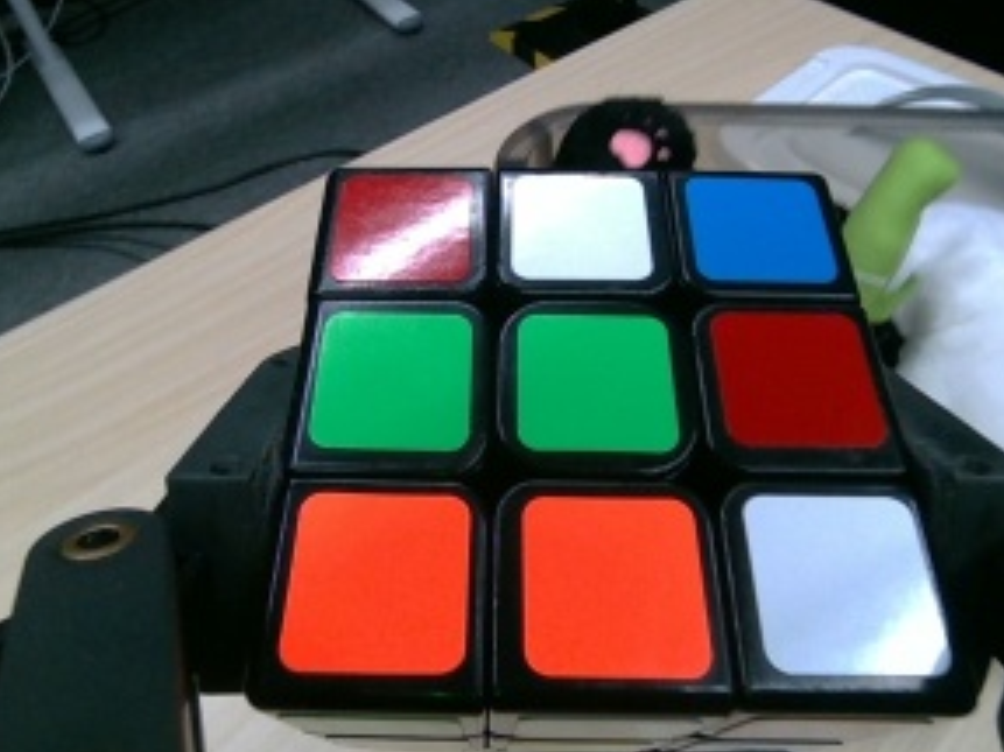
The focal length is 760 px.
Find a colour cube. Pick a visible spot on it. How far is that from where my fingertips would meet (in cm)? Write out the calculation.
Where the fingertips would meet: at (569, 400), depth ≈ 11.2 cm
Colour cube: at (606, 571), depth ≈ 6.7 cm
Ahead = object depth - fingertip depth = 6.7 - 11.2 = -4.5 cm
Right of the fingertips ≈ -0.1 cm
Down from the fingertips ≈ 1.2 cm
Total distance = √(ahead² + right² + down²) = √((-4.5)² + (-0.1)² + 1.2²) = 4.7 cm
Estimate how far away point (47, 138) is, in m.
1.57
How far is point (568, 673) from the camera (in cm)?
6.2
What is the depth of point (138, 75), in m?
1.72
